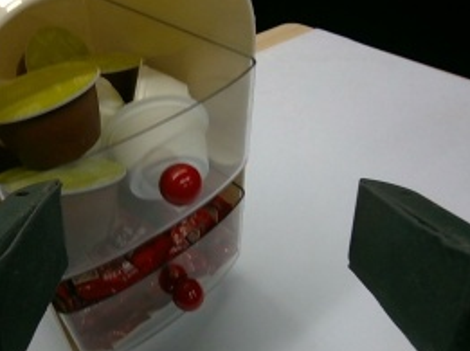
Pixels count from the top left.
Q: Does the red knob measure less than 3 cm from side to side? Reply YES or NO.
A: YES
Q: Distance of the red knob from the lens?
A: 15.0 cm
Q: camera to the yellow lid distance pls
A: 14.2 cm
